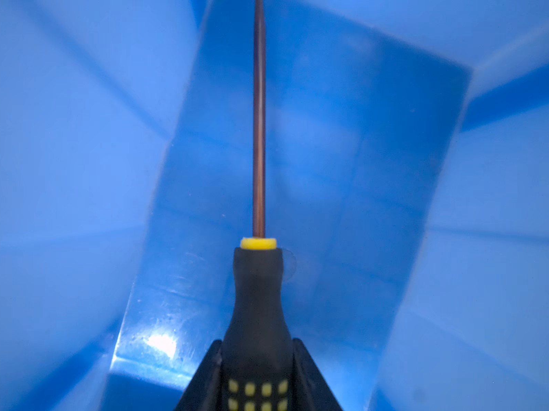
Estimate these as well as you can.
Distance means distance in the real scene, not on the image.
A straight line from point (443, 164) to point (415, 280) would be 5.3 cm long.
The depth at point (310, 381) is 6.8 cm.
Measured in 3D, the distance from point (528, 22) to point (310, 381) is 13.4 cm.
